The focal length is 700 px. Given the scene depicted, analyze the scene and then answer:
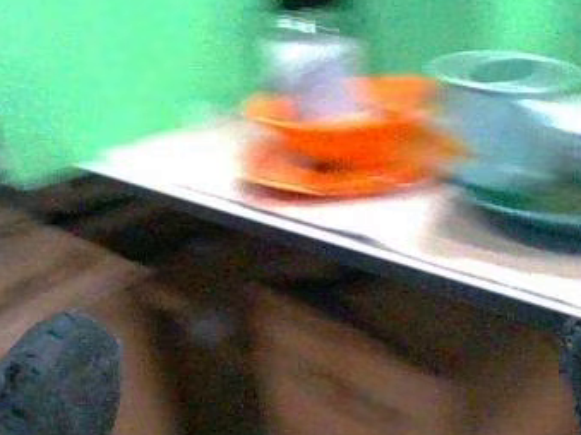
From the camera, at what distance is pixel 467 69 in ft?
1.70

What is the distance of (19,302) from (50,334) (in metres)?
0.86

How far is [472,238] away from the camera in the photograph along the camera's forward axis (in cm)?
48.0

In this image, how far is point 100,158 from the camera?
31.70 inches

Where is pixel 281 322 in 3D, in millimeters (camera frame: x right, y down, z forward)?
(-11, 129, 836)

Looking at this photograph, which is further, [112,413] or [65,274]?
[65,274]

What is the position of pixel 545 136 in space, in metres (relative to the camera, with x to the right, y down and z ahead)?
(0.168, -0.053, 0.462)

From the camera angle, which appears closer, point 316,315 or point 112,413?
point 112,413

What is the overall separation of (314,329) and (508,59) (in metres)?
0.39

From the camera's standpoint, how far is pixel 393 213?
53.9cm

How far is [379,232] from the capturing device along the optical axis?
512mm

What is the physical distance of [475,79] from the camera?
51.8 centimetres

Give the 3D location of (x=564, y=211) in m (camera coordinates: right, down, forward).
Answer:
(0.180, -0.003, 0.456)

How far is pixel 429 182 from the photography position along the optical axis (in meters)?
0.59

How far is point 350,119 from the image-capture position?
0.63 meters

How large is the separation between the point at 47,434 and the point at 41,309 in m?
0.84

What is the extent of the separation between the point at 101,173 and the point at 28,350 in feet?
2.31

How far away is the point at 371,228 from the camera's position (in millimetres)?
520

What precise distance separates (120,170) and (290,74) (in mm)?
234

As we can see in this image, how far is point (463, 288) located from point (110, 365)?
1.182 ft
